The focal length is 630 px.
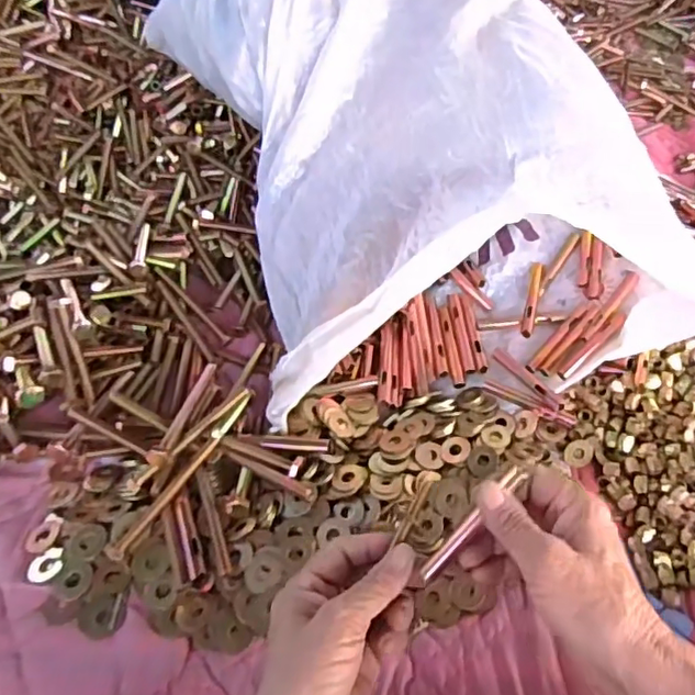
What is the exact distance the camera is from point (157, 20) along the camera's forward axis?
0.82m

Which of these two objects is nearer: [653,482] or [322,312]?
[653,482]

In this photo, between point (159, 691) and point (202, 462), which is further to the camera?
point (202, 462)

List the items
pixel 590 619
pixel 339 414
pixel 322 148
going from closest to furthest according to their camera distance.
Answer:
pixel 590 619 → pixel 339 414 → pixel 322 148

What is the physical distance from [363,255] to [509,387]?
6.83 inches

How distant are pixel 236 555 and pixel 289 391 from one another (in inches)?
5.02

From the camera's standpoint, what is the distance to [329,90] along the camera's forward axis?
0.63 m

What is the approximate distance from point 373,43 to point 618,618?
0.56 m

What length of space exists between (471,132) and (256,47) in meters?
0.24

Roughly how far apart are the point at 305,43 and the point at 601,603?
0.56 m

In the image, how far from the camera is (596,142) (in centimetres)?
52.8

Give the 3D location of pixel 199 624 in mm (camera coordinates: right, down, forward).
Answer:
(-90, 180, 474)

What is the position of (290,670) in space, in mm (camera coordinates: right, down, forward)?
(-23, 165, 361)

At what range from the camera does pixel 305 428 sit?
55.1 cm

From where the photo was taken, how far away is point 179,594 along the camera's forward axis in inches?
18.95

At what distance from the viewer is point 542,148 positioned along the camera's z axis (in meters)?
0.53

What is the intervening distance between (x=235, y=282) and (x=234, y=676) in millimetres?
369

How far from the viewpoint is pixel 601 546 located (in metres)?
0.33

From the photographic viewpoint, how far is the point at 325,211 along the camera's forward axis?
0.59m

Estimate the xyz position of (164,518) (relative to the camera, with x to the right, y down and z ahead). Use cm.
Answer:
(-12.4, 12.0, 51.4)

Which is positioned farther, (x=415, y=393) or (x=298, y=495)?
(x=415, y=393)

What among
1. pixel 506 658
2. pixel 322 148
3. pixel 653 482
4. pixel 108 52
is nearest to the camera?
pixel 506 658

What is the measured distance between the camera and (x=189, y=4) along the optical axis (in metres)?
0.74
